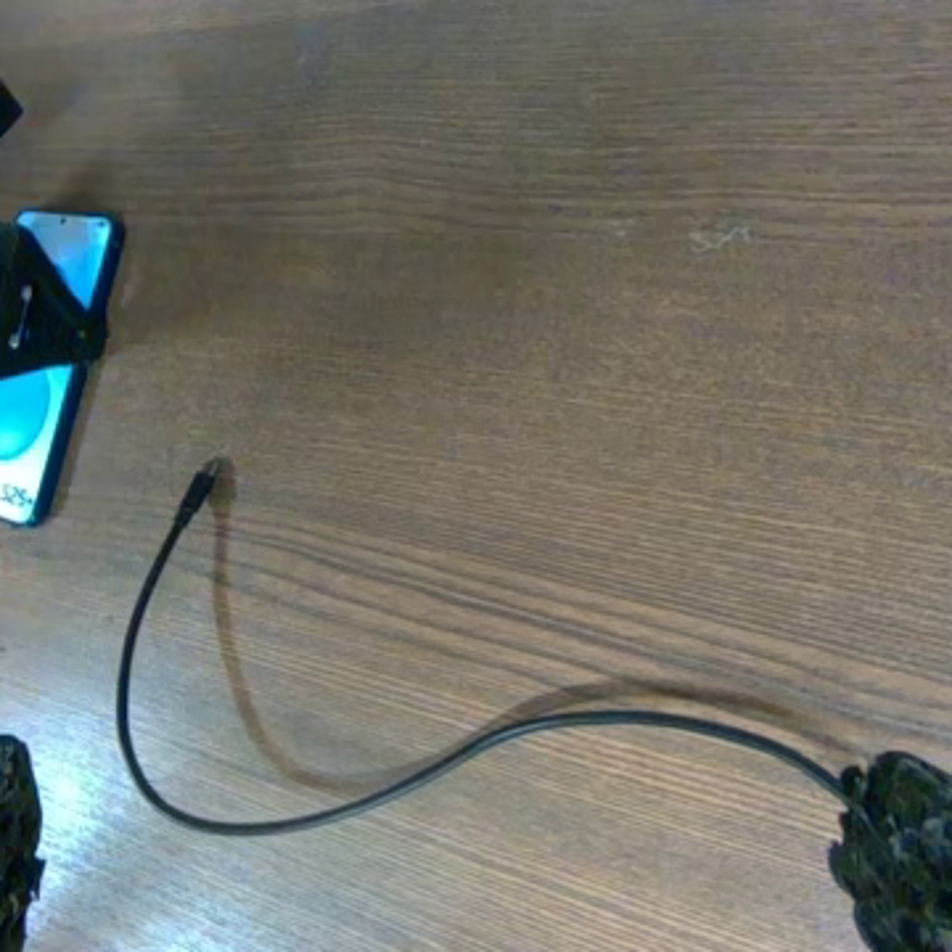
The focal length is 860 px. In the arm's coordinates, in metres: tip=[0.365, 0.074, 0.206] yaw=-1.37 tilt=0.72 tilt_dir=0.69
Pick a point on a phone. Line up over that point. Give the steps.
Phone: pixel (1, 474)
Going straight down, the gripper lands at: (699, 687)
Error right in the image ≈ -0.333 m
Error up in the image ≈ 0.095 m
Image right, in the arm's axes = (cos(yaw), sin(yaw)) = (cos(-1.37), sin(-1.37)) = (0.199, -0.980)
Image up, in the arm's axes = (-sin(yaw), cos(yaw)) = (0.980, 0.199)
Move = error right × image right + error up × image up = -0.333 × (0.199, -0.980) + 0.095 × (0.980, 0.199) = (0.027, 0.345) m
New position = tip + move = (0.365, 0.074) + (0.027, 0.345) = (0.392, 0.419) m
Distance to move = √(0.027² + 0.345²) = 0.346 m
Already lined up (within 0.02 m)? 0.346 ≥ 0.02, so no
